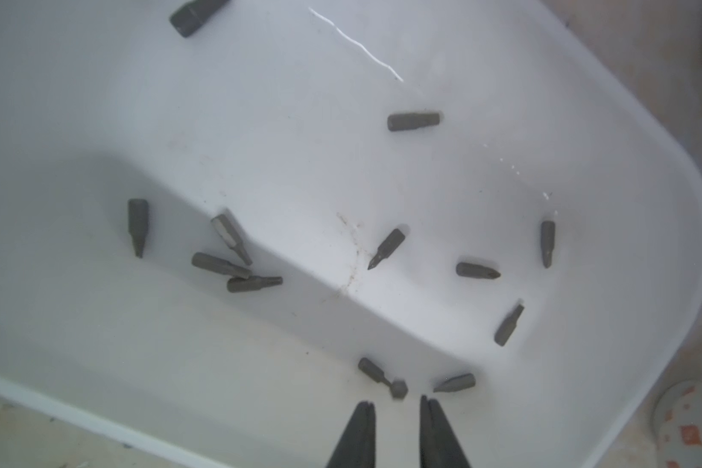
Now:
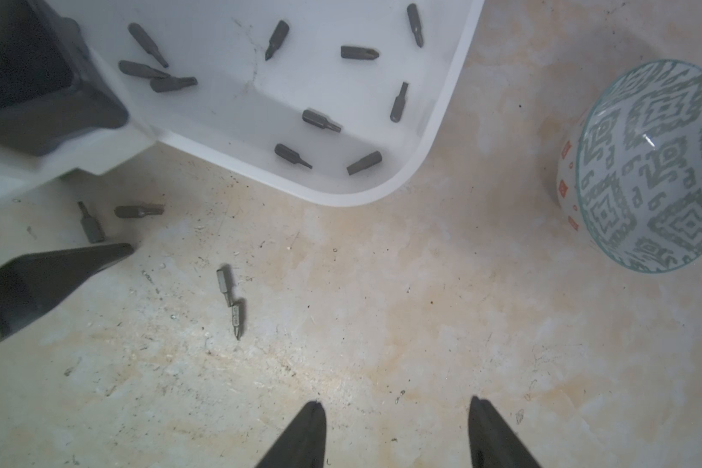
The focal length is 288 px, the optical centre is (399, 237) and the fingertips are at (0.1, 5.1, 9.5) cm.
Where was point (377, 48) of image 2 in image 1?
[498, 264]
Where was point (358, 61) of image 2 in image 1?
[474, 280]
